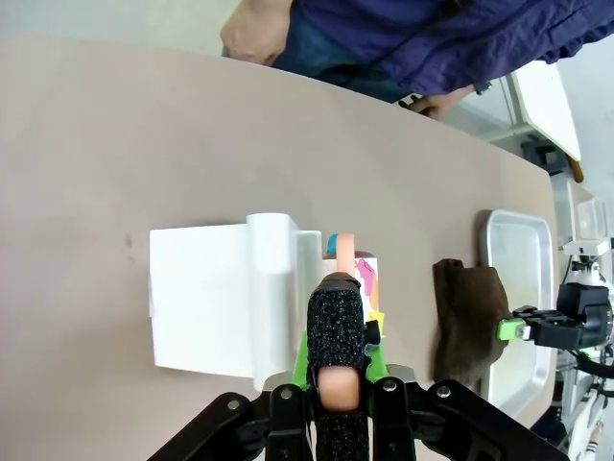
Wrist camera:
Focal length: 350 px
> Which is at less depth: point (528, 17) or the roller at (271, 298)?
Closer: the roller at (271, 298)
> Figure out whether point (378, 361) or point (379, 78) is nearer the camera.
Point (378, 361) sits closer.
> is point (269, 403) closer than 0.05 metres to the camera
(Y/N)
N
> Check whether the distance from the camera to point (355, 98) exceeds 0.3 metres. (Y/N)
Y
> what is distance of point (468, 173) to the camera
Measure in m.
About 0.485 metres.
